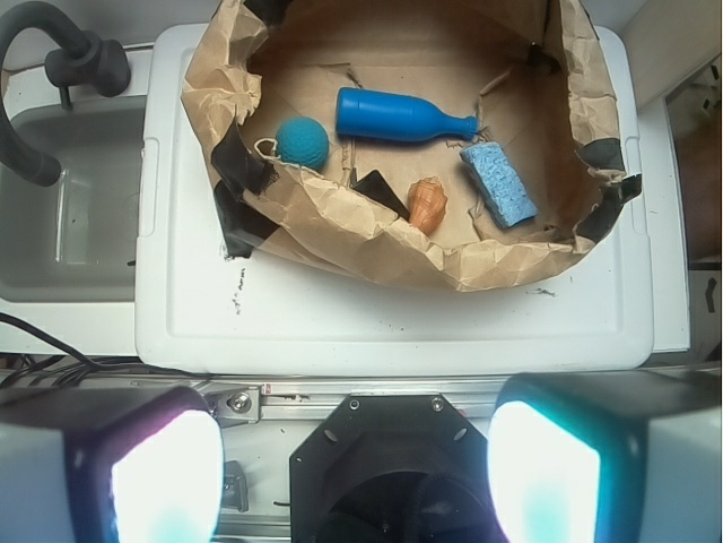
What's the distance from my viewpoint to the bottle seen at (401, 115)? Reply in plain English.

From the viewpoint of this photo, the bottle seen at (401, 115) is 0.273m away.

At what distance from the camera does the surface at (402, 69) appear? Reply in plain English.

The distance from the camera to the surface at (402, 69) is 0.301m.

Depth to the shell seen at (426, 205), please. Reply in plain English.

The picture puts the shell seen at (426, 205) at a depth of 0.271m.

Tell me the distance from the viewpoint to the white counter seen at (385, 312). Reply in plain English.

The depth of the white counter seen at (385, 312) is 0.285m.

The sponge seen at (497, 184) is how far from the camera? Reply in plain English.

The depth at the sponge seen at (497, 184) is 0.270m.

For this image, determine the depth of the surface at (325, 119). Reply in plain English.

The range from the camera to the surface at (325, 119) is 0.298m.

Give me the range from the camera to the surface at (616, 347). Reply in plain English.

In camera coordinates, the surface at (616, 347) has a depth of 0.283m.

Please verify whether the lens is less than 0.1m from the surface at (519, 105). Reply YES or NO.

NO

